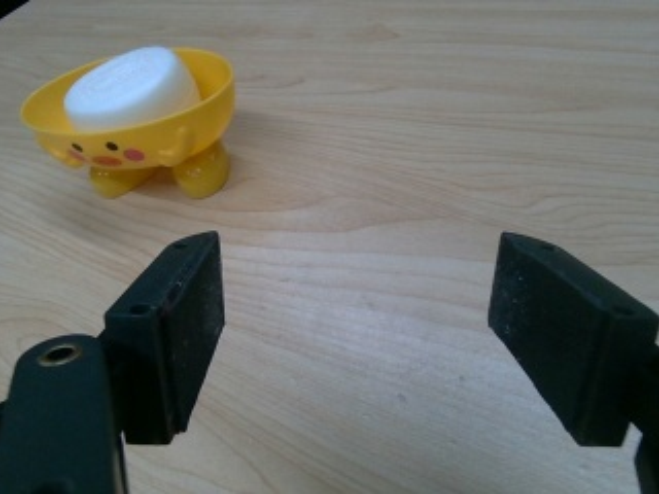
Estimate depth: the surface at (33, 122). Around 23.3 cm
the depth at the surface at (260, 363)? Around 18.1 cm
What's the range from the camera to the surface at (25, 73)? Around 40.7 cm
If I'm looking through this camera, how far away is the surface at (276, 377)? Around 17.6 cm
